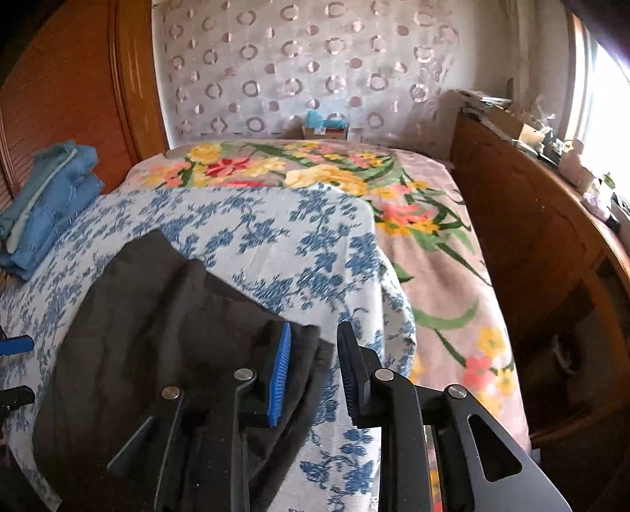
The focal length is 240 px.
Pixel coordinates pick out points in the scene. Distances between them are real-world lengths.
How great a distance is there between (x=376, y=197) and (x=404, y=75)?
1.316m

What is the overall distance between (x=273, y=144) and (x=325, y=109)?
2.728 feet

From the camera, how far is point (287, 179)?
763 millimetres

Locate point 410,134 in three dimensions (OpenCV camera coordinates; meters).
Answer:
(0.724, -1.020, 1.523)

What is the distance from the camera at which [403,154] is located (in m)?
0.968

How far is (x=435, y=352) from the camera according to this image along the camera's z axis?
0.390 m

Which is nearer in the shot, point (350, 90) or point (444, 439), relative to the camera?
point (444, 439)

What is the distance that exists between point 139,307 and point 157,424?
0.145 meters

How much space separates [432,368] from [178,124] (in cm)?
230.5

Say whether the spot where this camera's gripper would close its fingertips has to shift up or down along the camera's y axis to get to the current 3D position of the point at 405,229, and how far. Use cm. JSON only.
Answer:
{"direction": "up", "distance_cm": 14.7}

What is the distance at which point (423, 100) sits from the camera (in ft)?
4.340

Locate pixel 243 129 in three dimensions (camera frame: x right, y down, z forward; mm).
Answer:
(-551, -1111, 1643)

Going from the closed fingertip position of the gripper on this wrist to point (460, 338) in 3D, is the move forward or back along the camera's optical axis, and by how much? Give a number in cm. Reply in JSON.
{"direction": "forward", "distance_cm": 27.3}

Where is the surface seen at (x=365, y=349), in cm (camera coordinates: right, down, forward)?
(2.1, 3.2, 9.4)

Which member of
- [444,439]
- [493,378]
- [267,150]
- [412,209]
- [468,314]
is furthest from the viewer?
[267,150]

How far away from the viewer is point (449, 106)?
4.283 feet

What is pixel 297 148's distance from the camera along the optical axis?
967 mm

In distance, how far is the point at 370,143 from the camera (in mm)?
1627

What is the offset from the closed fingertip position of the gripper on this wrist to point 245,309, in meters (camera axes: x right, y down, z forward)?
(-0.050, -0.009, 0.042)

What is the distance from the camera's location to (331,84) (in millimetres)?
1361

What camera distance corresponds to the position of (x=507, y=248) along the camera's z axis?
3.151 ft

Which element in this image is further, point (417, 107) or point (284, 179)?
point (417, 107)

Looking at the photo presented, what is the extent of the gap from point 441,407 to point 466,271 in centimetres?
54.4

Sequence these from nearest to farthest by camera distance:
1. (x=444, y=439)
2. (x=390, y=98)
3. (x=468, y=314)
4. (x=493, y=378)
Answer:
(x=444, y=439) < (x=493, y=378) < (x=468, y=314) < (x=390, y=98)

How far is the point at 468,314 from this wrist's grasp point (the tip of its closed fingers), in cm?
44.9

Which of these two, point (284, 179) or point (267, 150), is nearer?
point (284, 179)

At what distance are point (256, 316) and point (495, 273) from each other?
4.392ft
